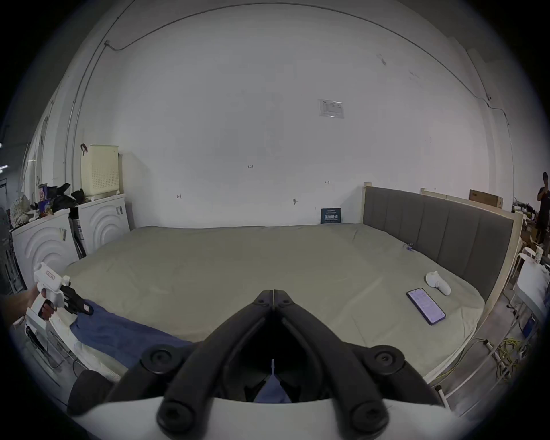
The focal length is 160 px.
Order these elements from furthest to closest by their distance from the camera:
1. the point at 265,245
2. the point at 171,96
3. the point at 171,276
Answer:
the point at 171,96, the point at 265,245, the point at 171,276

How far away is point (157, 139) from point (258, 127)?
3.058 ft

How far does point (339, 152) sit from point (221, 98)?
1075 mm

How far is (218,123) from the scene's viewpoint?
1108 millimetres

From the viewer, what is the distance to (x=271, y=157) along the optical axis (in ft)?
3.902

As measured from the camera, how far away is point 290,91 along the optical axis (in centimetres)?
105.1

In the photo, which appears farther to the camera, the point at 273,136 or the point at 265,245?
the point at 273,136

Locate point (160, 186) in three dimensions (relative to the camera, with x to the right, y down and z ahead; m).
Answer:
(-1.025, -0.304, 1.204)

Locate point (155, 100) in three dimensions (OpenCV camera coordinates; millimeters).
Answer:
(-1153, -1150, 993)

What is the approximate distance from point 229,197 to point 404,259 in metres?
1.220

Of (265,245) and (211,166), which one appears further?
(211,166)

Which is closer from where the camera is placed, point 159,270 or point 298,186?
point 159,270

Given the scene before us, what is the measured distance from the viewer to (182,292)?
0.463m

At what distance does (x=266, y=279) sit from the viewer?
0.563 m

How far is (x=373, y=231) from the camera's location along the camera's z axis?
0.958 metres

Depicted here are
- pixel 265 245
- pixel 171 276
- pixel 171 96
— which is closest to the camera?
pixel 171 276

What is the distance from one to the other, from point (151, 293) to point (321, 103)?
1.601m

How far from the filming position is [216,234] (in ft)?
3.466

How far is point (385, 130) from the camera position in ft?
3.697

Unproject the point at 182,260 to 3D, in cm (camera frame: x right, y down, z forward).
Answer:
(-43.7, 18.9, 67.2)

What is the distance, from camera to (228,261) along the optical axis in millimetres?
690

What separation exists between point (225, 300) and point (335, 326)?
1.069ft

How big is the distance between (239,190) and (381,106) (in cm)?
153.4
